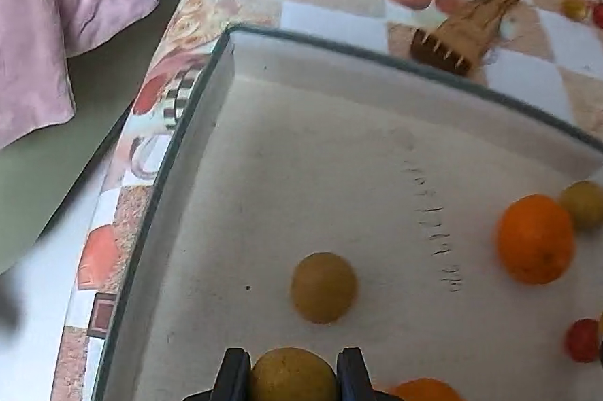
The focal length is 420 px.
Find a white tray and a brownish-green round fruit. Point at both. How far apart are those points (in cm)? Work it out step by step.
White tray: pixel (307, 145), depth ≈ 18.4 cm
Brownish-green round fruit: pixel (325, 283), depth ≈ 14.4 cm
Gap across the image ≈ 5.9 cm
Depth gap = 18.4 − 14.4 = 4.0 cm
Straight-line distance = √(gap across the image² + depth gap²) = √(5.9² + 4.0²) = 7.1 cm
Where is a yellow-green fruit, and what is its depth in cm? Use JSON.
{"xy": [291, 385], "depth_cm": 10.4}
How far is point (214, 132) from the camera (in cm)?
18.3
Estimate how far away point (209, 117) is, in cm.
17.7
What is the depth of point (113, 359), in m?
0.13
